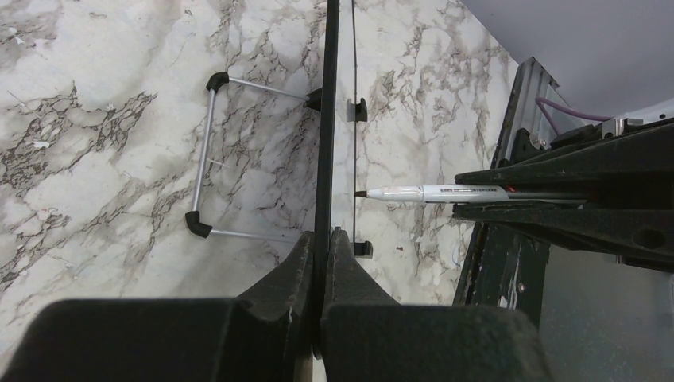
Need depth of point (432, 179) from the camera. Round it. 45 cm
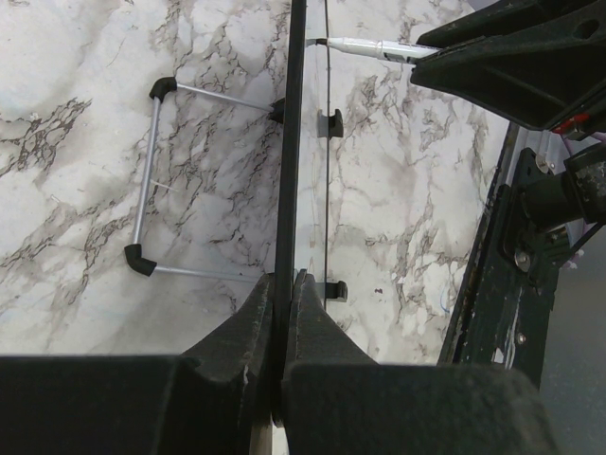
Need depth of point (180, 19) from the camera. Round it. 35 cm
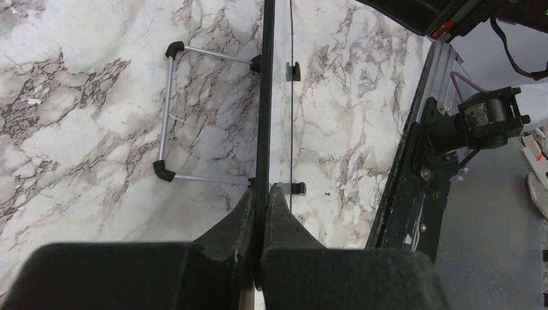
Need depth of point (498, 212) from the camera. Round it. 62 cm
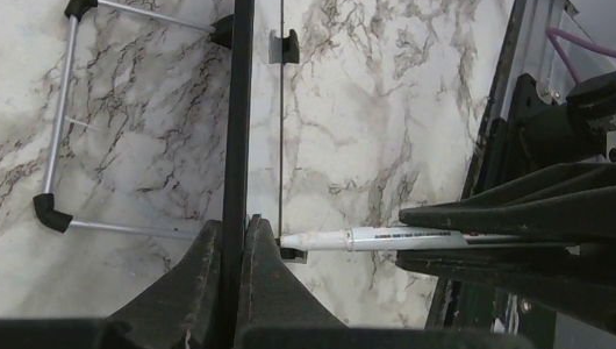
Need depth of point (505, 168) from the camera. Round it. 53 cm
